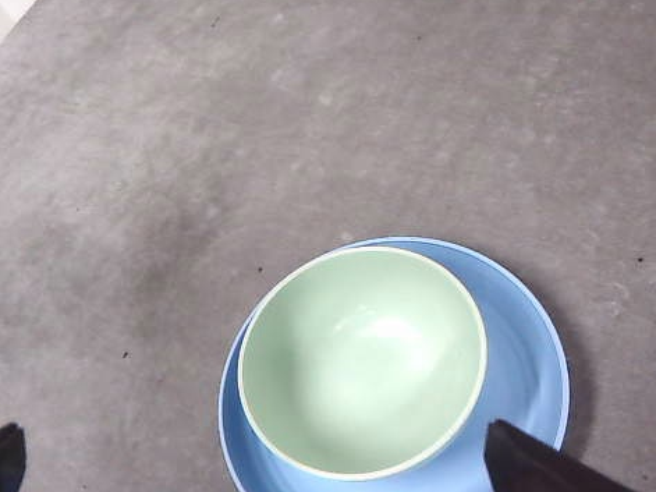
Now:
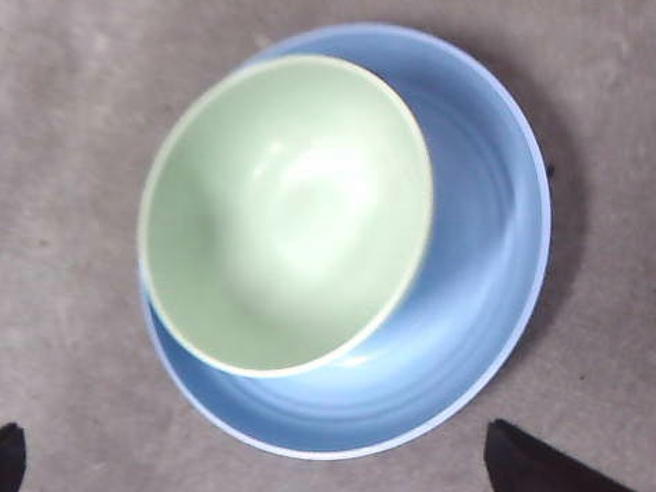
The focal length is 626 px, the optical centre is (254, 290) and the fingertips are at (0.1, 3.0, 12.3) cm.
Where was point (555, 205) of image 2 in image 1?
[568, 398]
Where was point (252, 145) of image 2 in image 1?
[339, 306]
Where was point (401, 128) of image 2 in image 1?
[465, 312]
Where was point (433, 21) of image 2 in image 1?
[483, 249]
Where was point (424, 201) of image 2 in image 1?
[475, 373]
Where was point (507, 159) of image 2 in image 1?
[535, 355]
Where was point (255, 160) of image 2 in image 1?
[338, 318]
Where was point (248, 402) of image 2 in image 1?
out of view
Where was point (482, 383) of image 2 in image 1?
out of view
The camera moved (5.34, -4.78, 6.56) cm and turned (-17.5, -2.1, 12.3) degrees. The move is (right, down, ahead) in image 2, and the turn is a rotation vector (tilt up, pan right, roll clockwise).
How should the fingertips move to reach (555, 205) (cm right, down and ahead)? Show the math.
In image 1: (568, 398)
Lens distortion: small
Corrected for the turn = (568, 398) rotated by (17.5, 2.1, -12.3) degrees = (596, 133)
Disparity in y = 133 - 205 = -72 px
Pixels from centre = 133 - 290 = -157 px
Depth = (focal length · move down - pixels from centre · move ahead) / disparity = (626 · (-4.78) - (-157) · 6.56) / (-72) = (-2992.28 - (-1029.92)) / (-72) = -1962.36 / (-72) = 27.3 cm
Right of the camera ≈ 12.9 cm
Down from the camera ≈ -3.7 cm
Offset = (right, down, depth) - fingertips = (12.9, -3.7, 27.3) - (0.1, 3.0, 12.3) = (12.8, -6.7, 15.0) cm
Would closing now pinch that exact spot? no
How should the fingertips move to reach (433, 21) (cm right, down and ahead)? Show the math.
In image 1: (483, 249)
Lens distortion: small
Corrected for the turn = (483, 249) rotated by (17.5, 2.1, -12.3) degrees = (493, -12)
Disparity in x = 493 - 433 = 60 px
Pixels from centre = 493 - 254 = 239 px
Depth = (focal length · move right - pixels from centre · move ahead) / disparity = (626 · 5.34 - 239 · 6.56) / 60 = (3342.84 - 1567.84) / 60 = 1775 / 60 = 29.6 cm
Right of the camera = (x - centre x) · depth / focal length = (433 - 254) · 29.6 / 626 = 8.5 cm
Down from the camera = (y - centre y) · depth / focal length = (21 - 290) · 29.6 / 626 = -12.7 cm
Offset = (right, down, depth) - fingertips = (8.5, -12.7, 29.6) - (0.1, 3.0, 12.3) = (8.4, -15.7, 17.3) cm
Would closing now pinch that exact spot? no
